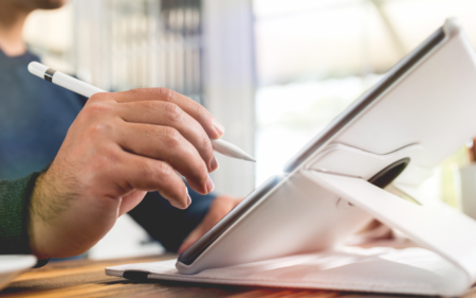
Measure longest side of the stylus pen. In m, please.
0.181 m
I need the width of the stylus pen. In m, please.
0.010 m
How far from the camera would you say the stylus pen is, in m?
0.369 m
